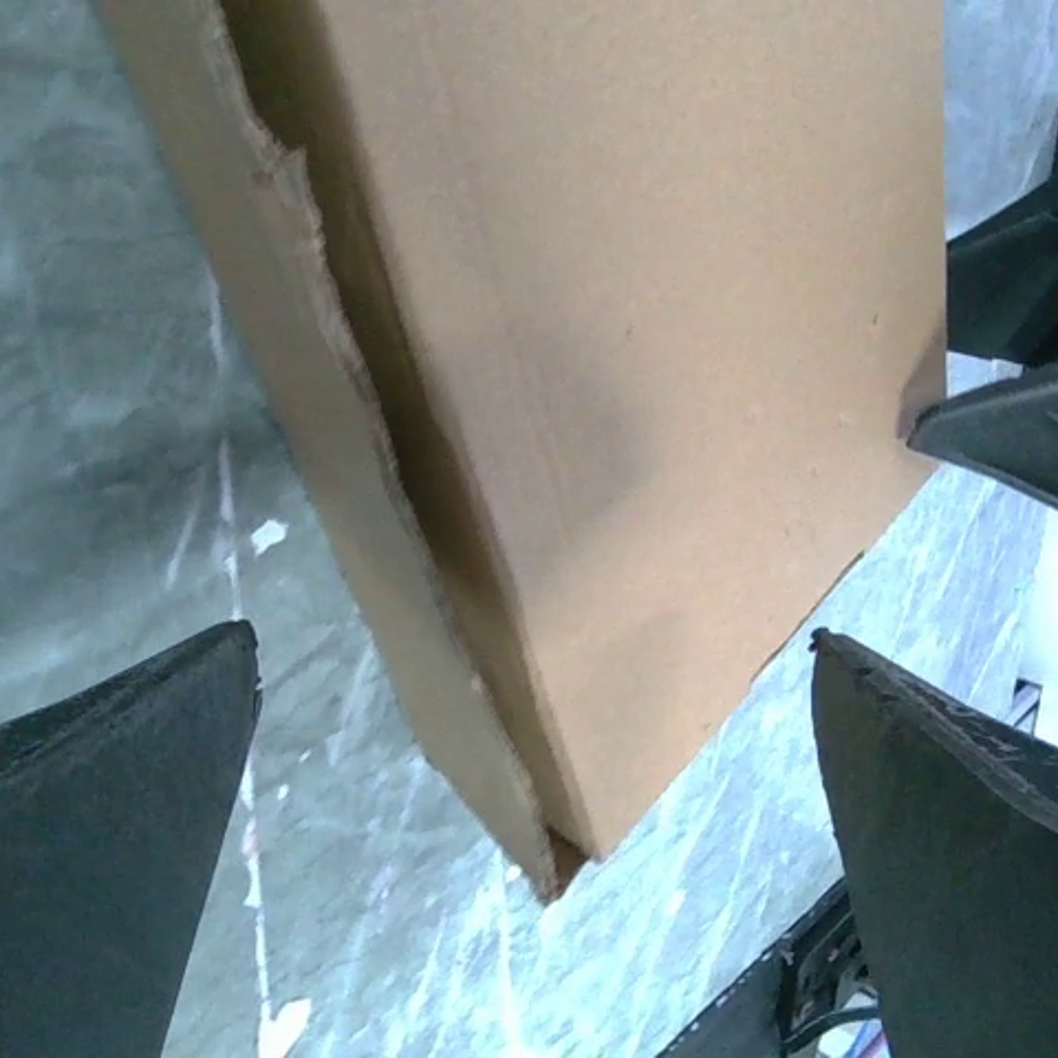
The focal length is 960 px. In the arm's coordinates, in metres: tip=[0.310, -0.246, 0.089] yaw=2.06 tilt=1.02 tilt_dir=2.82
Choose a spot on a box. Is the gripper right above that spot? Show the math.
Box: at (589, 325)
Spot straight below the gripper: (261, 556)
Offset right in the image ≈ 0.020 m
Offset up in the image ≈ 0.049 m
Image right, in the arm's axes = (cos(yaw), sin(yaw)) = (cos(2.06), sin(2.06)) = (-0.470, 0.883)
Image up, in the arm's axes = (-sin(yaw), cos(yaw)) = (-0.883, -0.470)
Move = offset right × image right + offset up × image up = 0.020 × (-0.470, 0.883) + 0.049 × (-0.883, -0.470) = (-0.053, -0.005) m
New position = tip + move = (0.310, -0.246) + (-0.053, -0.005) = (0.257, -0.251) m
Length of the move = √((-0.053)² + (-0.005)²) = 0.053 m
Lined up (within 0.02 m)? 0.053 ≥ 0.02, so no
